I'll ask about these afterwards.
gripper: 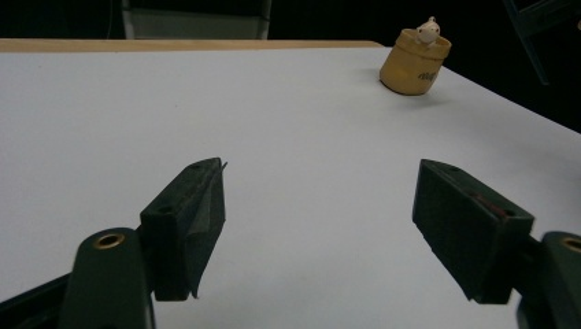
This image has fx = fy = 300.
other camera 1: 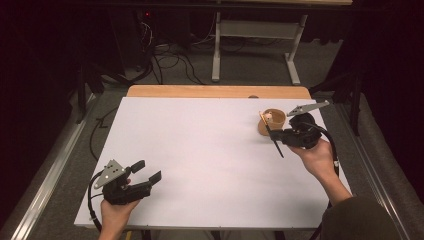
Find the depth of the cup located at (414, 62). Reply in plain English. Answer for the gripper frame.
42.1 centimetres, roughly.

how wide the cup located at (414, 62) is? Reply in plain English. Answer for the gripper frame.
Roughly 7.3 centimetres.

